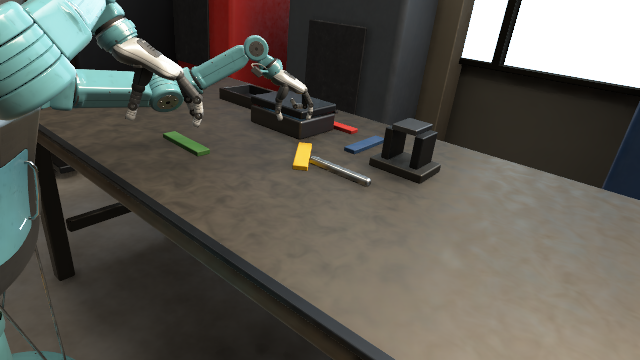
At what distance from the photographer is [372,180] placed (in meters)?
1.146

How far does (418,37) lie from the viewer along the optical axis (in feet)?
7.510

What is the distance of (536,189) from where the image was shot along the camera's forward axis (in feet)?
3.936

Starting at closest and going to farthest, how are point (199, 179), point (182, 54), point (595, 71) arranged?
point (199, 179)
point (595, 71)
point (182, 54)

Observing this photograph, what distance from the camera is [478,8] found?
2.352 m

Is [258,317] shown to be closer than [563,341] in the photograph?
No

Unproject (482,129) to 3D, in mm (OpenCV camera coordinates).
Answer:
(1050, -326, 2568)

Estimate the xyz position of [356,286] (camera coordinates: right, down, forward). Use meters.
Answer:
(0.066, 0.192, 0.717)

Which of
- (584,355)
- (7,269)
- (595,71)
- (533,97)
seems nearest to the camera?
(584,355)

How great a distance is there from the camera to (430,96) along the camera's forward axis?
2.515 metres

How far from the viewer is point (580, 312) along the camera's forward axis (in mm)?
711

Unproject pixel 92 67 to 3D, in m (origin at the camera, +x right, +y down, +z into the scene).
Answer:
(-1.595, -0.789, 2.786)

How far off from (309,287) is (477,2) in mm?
2266

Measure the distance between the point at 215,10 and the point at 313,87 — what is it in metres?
0.952

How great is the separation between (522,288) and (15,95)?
0.828m

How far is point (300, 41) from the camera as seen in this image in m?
2.571

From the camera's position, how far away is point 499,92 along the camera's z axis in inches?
96.16

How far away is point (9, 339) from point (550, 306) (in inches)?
71.48

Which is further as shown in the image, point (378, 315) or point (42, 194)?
point (42, 194)

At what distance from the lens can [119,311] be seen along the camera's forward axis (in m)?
1.681

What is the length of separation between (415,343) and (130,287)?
5.229 ft

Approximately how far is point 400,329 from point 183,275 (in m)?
1.530

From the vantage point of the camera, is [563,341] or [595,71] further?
[595,71]
